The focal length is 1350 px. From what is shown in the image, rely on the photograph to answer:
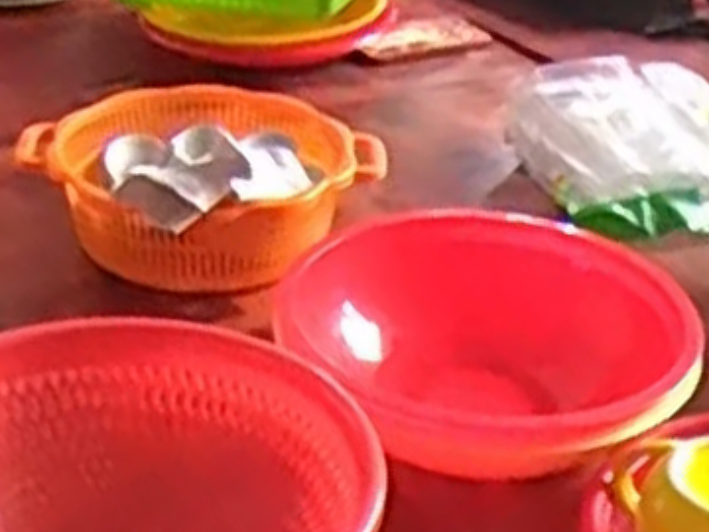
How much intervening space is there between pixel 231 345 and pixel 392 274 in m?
0.171

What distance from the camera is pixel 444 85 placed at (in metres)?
1.426

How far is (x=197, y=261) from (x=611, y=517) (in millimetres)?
358

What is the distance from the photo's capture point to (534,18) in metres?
1.613

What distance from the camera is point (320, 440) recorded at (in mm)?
702

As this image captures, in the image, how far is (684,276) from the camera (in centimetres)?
102.9

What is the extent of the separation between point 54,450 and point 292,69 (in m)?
0.657

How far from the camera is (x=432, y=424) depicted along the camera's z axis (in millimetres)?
736

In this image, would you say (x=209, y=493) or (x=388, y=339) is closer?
(x=209, y=493)

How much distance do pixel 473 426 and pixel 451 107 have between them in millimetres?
721

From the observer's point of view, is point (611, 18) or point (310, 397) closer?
point (310, 397)

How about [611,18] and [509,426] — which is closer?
[509,426]

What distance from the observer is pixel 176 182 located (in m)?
0.911

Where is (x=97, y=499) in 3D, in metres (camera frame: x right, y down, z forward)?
(-0.141, 0.129, 0.745)

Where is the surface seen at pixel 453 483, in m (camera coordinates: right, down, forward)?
(0.057, 0.125, 0.768)

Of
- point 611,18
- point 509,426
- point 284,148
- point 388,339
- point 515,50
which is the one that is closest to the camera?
point 509,426

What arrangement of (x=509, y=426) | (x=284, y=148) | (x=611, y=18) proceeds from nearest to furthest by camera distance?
(x=509, y=426) < (x=284, y=148) < (x=611, y=18)

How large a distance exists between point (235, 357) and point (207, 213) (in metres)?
0.191

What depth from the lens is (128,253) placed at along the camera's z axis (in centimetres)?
96.2

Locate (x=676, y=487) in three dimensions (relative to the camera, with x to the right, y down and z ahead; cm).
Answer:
(16.3, 11.2, 67.2)

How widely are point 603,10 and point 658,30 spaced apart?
0.118 m

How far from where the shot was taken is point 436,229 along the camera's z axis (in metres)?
0.882

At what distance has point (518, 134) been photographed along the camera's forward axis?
120.8 cm
